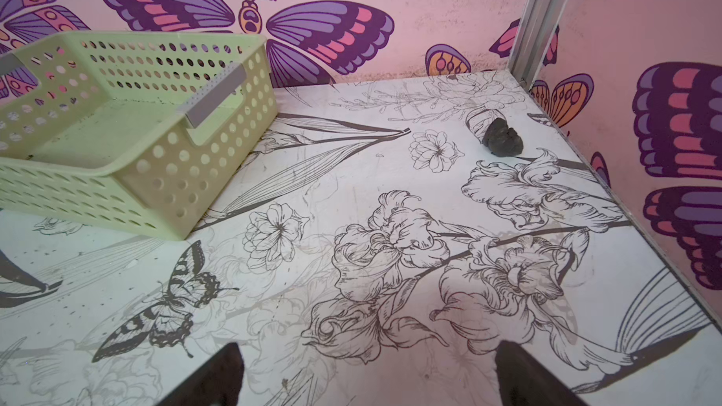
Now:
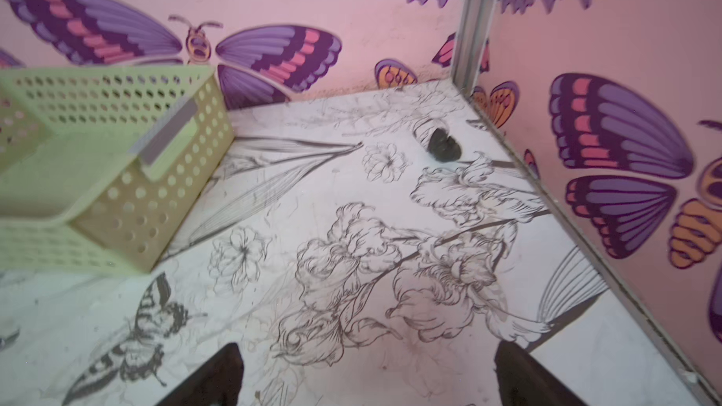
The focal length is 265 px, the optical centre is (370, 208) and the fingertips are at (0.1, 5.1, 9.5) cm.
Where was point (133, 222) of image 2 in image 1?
[175, 184]
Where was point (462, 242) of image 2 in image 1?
[521, 246]
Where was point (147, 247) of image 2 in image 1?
[186, 213]
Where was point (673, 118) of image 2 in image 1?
out of view
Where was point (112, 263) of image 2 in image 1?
[151, 224]
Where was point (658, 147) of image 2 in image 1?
out of view
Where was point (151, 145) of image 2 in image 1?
[198, 106]
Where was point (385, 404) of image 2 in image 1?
out of view
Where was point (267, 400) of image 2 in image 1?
[294, 390]
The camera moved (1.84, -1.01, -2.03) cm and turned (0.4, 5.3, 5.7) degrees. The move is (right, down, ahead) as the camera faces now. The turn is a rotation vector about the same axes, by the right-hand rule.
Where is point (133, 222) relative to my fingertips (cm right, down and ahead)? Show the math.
Match in image 1: (175, 184)
Lens distortion: small, but non-square pixels can throw off triangulation
Estimated depth ≈ 20.8 cm
Right of the camera = (x - centre x) · depth / focal length = (133 - 370) · 20.8 / 265 = -18.6 cm
Down from the camera = (y - centre y) · depth / focal length = (222 - 208) · 20.8 / 265 = 1.1 cm
From the fingertips = (right, down, depth) - fingertips = (-18.6, 1.1, 20.8) - (0.1, 5.1, 9.5) = (-18.7, -4.0, 11.3) cm
Would the fingertips close on that exact spot? no
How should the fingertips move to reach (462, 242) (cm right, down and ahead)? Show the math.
Match in image 1: (521, 246)
Lens distortion: small
Without the rotation = (521, 246) rotated by (-0.4, -5.3, -5.7) degrees = (493, 233)
Parallax in x = 493 - 462 = 31 px
Pixels from centre = 493 - 370 = 123 px
Depth = (focal length · move right - pixels from centre · move ahead) / parallax = (265 · 1.84 - 123 · (-2.03)) / 31 = (487.6 - (-249.69)) / 31 = 737.29 / 31 = 23.8 cm
Right of the camera ≈ 8.3 cm
Down from the camera ≈ 2.9 cm
From the fingertips = (right, down, depth) - fingertips = (8.3, 2.9, 23.8) - (0.1, 5.1, 9.5) = (8.2, -2.2, 14.3) cm
Would the fingertips close on that exact spot? no
